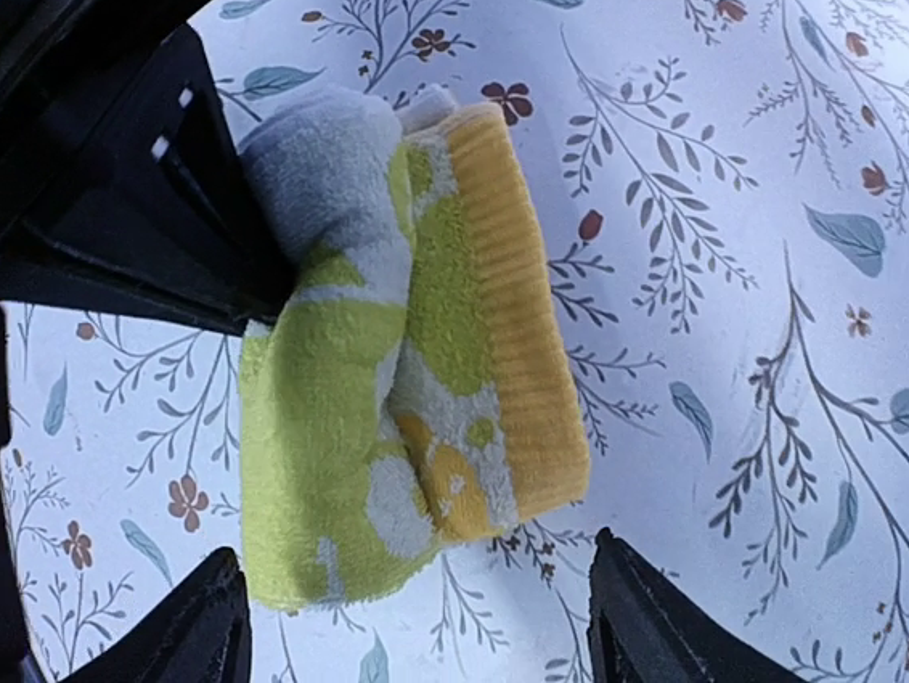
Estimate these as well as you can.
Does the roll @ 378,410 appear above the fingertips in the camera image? Yes.
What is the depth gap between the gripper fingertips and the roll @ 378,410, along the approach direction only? 0.036 meters from the fingertips.
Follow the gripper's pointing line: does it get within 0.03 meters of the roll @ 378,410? yes
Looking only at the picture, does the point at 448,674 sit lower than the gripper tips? Yes.
